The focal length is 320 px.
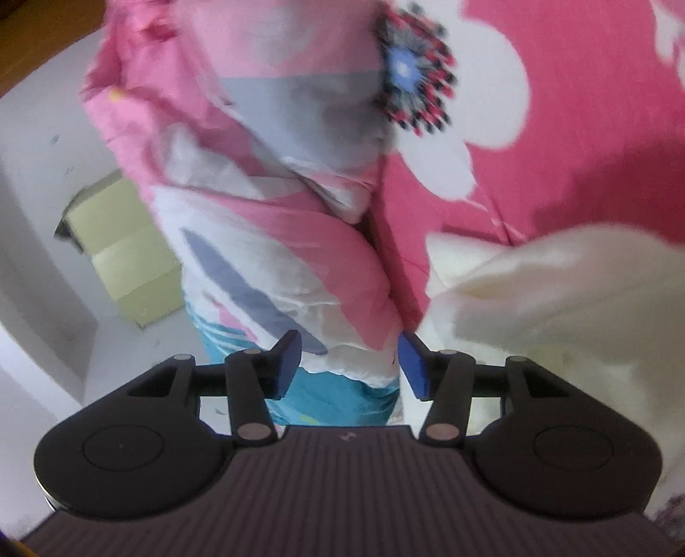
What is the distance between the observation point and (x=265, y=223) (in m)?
0.307

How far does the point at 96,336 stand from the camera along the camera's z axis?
186.8 centimetres

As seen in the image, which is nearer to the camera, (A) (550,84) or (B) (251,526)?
(B) (251,526)

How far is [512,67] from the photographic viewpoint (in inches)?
5.40

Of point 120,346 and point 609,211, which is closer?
point 609,211

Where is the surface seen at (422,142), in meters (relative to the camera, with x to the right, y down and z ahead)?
(0.060, -0.103, 0.243)

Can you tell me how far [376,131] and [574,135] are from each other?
0.180 metres

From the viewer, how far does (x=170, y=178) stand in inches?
11.51

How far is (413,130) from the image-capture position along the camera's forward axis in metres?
0.244

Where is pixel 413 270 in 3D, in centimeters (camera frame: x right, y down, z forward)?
(7.4, 0.2, 35.7)

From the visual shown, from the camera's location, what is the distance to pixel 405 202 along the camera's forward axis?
309mm

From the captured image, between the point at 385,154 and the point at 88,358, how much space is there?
2.541 m

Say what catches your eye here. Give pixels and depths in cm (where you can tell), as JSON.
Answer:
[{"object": "pale yellow box", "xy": [124, 253], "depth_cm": 162.7}, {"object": "fleece", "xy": [557, 291]}]

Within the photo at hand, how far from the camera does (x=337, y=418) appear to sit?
593 millimetres

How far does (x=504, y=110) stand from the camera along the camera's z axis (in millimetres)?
160

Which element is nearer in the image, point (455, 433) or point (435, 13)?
point (455, 433)

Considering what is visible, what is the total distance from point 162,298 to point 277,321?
1972mm

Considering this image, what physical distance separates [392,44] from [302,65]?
0.240ft
